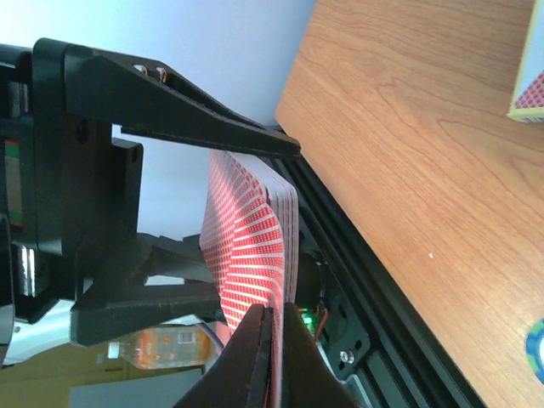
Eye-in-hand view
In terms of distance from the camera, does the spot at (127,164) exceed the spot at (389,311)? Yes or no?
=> No
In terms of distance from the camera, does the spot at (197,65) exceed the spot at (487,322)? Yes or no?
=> Yes
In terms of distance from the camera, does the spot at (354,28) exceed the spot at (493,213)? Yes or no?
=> Yes
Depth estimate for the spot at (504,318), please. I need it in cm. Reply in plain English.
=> Looking through the camera, the spot at (504,318) is about 20.0cm away.
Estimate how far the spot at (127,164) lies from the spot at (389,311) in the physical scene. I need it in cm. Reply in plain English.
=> The segment joining the spot at (389,311) and the spot at (127,164) has a length of 24.1cm.
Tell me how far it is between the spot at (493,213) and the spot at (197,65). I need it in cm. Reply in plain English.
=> As the crow flies, the spot at (493,213) to the spot at (197,65) is 42.6cm.
